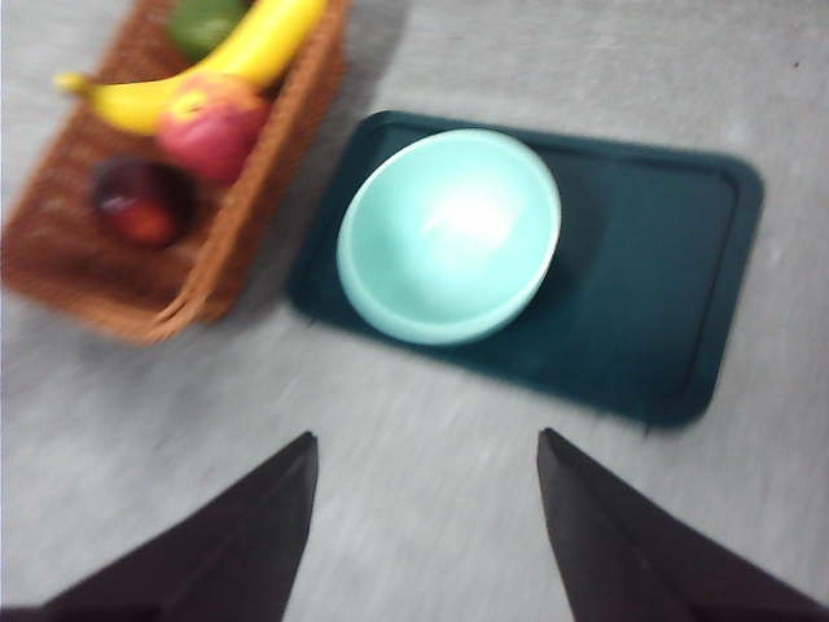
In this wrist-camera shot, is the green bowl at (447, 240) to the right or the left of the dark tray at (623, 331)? Left.
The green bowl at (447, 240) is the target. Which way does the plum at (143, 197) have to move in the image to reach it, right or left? Right.
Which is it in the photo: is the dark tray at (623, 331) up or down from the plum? Down.
